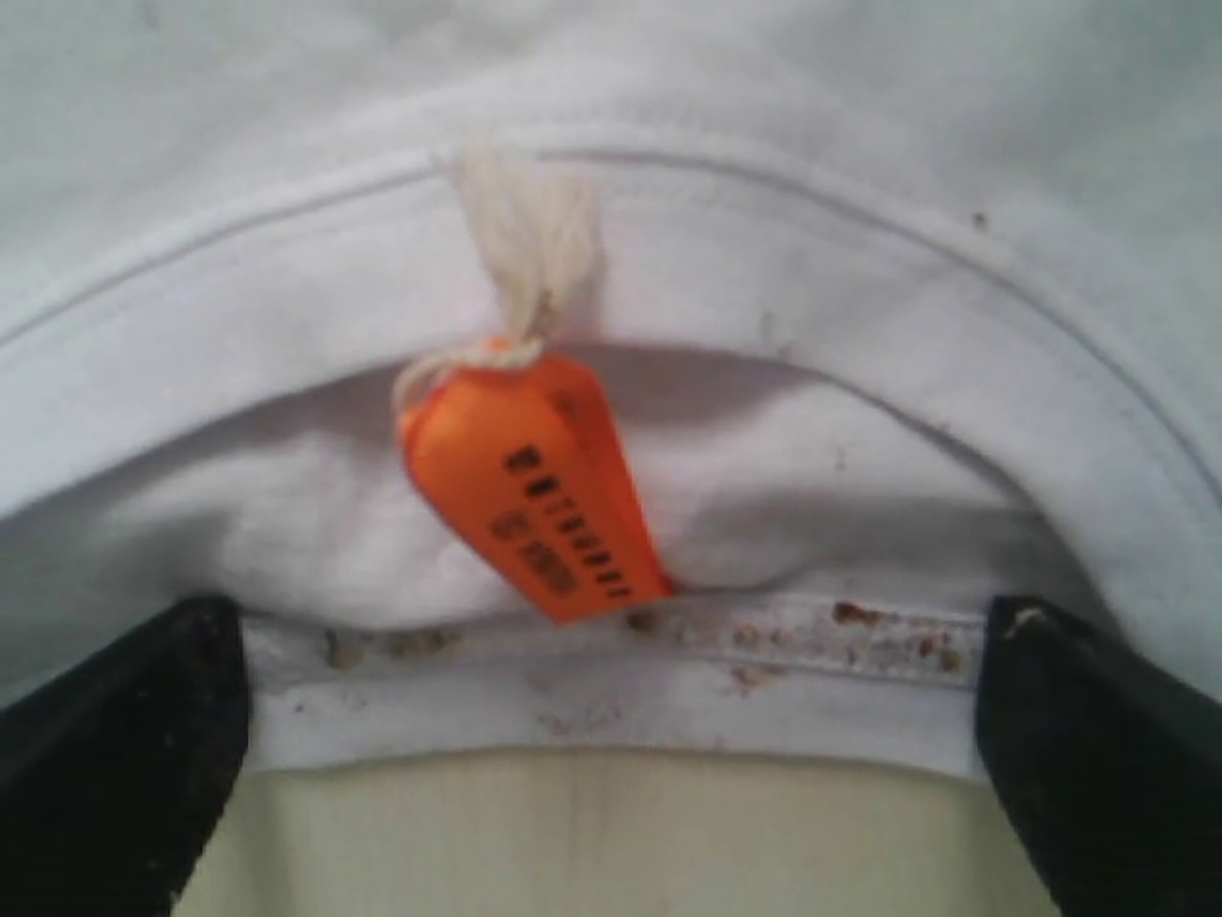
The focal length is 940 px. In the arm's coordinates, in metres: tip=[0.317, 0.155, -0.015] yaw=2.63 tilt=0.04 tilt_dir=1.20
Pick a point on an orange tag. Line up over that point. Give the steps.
Orange tag: at (524, 514)
Where the gripper would land: (620, 656)
Error right in the image: about -0.010 m
Error up in the image: about 0.031 m
Image right, in the arm's axes = (cos(yaw), sin(yaw)) = (cos(2.63), sin(2.63)) = (-0.872, 0.490)
Image up, in the arm's axes = (-sin(yaw), cos(yaw)) = (-0.490, -0.872)
Move = error right * image right + error up * image up = -0.010 * (-0.872, 0.490) + 0.031 * (-0.490, -0.872) = (-0.006, -0.032) m
Target = tip + move = (0.317, 0.155) + (-0.006, -0.032) = (0.311, 0.123) m
Length of the move = sqrt((-0.006)^2 + (-0.032)^2) = 0.033 m
Already lined up (within 0.02 m)? 0.033 >= 0.02, so no
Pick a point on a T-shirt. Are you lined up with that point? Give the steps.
T-shirt: at (898, 329)
Where the gripper would land: (620, 656)
Error right in the image: about 0.026 m
Error up in the image: about 0.048 m
Image right, in the arm's axes = (cos(yaw), sin(yaw)) = (cos(2.63), sin(2.63)) = (-0.872, 0.490)
Image up, in the arm's axes = (-sin(yaw), cos(yaw)) = (-0.490, -0.872)
Move = error right * image right + error up * image up = 0.026 * (-0.872, 0.490) + 0.048 * (-0.490, -0.872) = (-0.046, -0.029) m
Target = tip + move = (0.317, 0.155) + (-0.046, -0.029) = (0.271, 0.126) m
Length of the move = sqrt((-0.046)^2 + (-0.029)^2) = 0.054 m
Lined up (within 0.02 m)? 0.054 >= 0.02, so no
